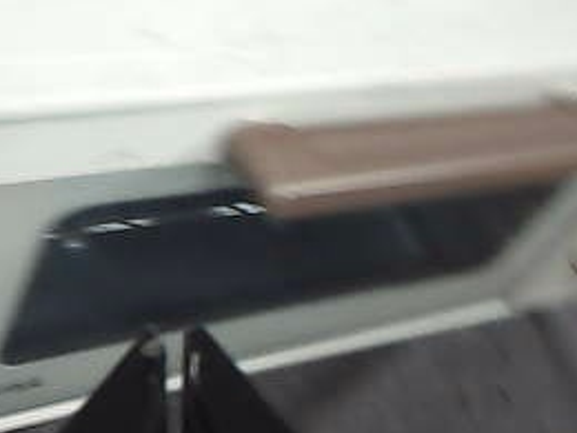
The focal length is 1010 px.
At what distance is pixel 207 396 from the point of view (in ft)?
0.334

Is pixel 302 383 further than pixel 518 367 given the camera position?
No

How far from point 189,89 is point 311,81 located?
0.122 feet

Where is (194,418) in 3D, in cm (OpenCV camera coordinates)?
(-0.9, 2.0, 10.2)

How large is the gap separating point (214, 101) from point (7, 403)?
0.532ft

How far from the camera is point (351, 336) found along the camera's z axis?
44.9 cm

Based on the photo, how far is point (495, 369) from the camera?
0.519 meters

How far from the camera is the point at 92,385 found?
37.7cm

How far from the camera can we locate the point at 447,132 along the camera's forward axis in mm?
298

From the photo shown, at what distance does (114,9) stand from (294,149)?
0.198 ft

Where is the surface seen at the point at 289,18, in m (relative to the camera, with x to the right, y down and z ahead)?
(0.001, -0.056, 0.281)

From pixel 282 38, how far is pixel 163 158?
0.047 metres

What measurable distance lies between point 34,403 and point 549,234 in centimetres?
22.6

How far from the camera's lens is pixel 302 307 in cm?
40.5

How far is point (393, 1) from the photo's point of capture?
12.10 inches

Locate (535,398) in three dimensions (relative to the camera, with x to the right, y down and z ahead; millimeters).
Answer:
(118, 87, 517)

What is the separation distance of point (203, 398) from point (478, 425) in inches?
16.07

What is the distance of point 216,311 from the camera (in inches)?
15.03

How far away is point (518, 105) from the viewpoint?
32.2 centimetres
